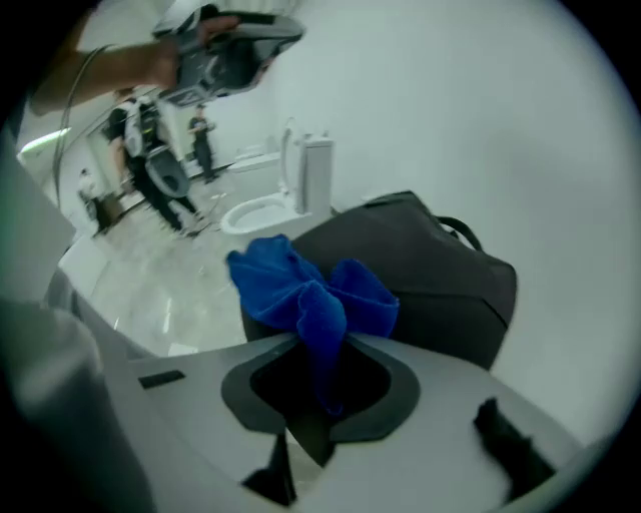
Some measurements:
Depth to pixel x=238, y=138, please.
Roughly 2.588 m
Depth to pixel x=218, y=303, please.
Roughly 0.889 m
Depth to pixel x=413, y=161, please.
Roughly 0.559 m
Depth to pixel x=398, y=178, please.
Roughly 0.668 m
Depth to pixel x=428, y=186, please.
Roughly 0.542 m
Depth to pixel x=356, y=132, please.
Roughly 0.792 m
